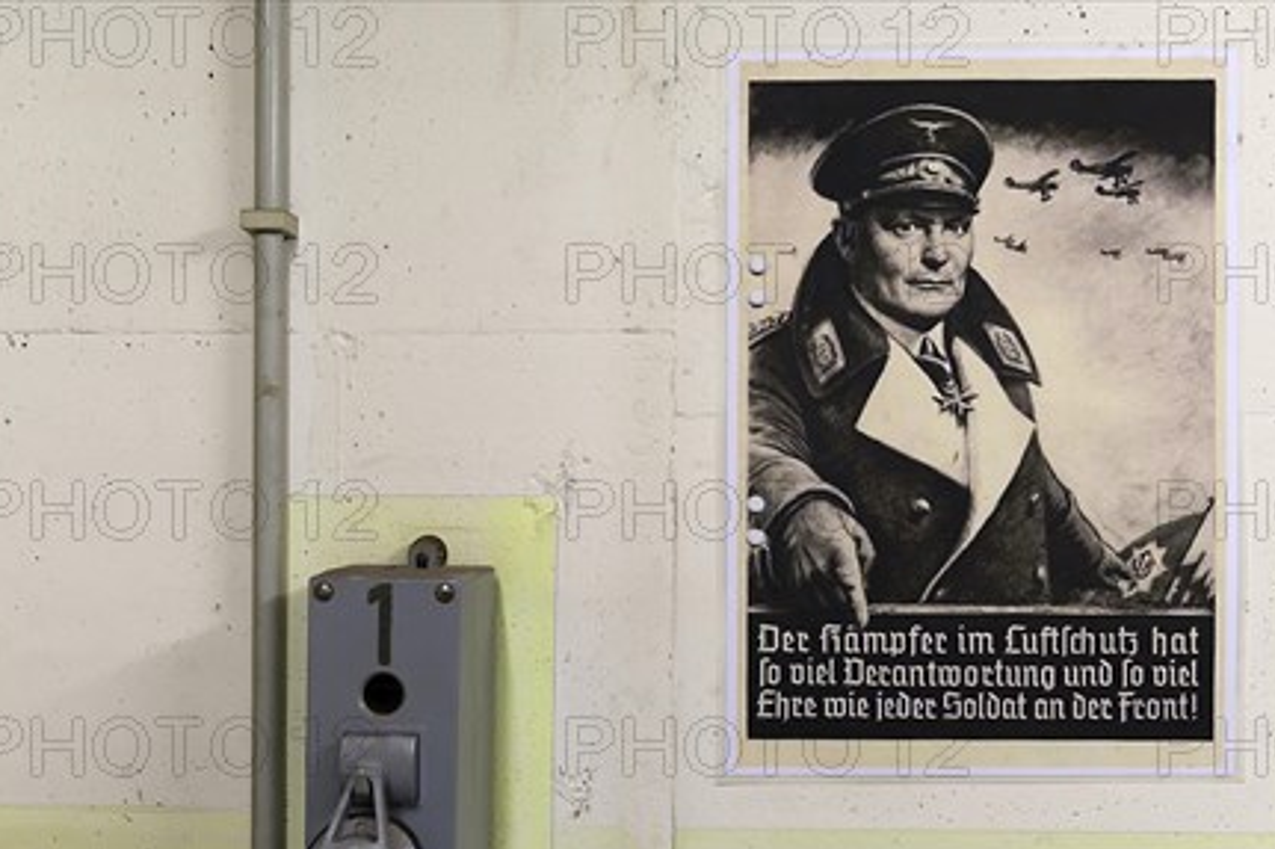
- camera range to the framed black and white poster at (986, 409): 109.3 cm
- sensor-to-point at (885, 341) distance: 109.3 cm
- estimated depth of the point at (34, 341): 109.6 cm
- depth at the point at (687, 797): 109.5 cm
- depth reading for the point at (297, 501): 109.4 cm
